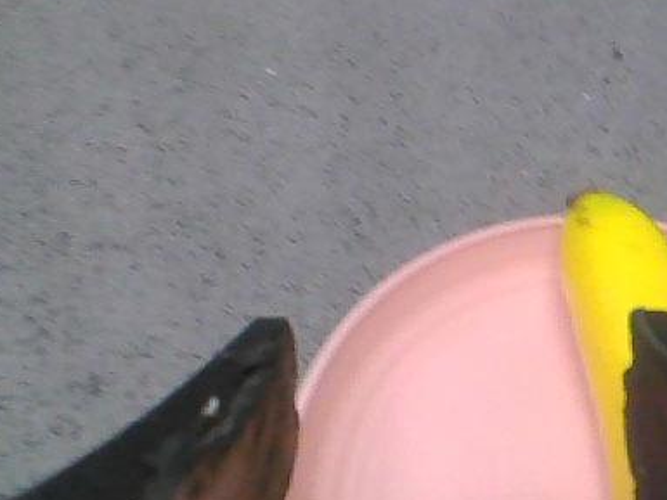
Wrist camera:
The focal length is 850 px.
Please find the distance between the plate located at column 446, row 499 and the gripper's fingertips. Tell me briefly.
Straight-line range from the fingertips to the plate: 0.155 metres.

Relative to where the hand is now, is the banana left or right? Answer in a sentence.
To reach the banana, the hand has to go right.

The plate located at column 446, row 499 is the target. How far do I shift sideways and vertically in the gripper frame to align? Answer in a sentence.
To line the gripper up with the plate located at column 446, row 499 in its own frame, it should move 0.002 metres to the left and 0.110 metres down.

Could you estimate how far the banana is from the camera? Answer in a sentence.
From the lens, the banana is about 0.269 metres away.

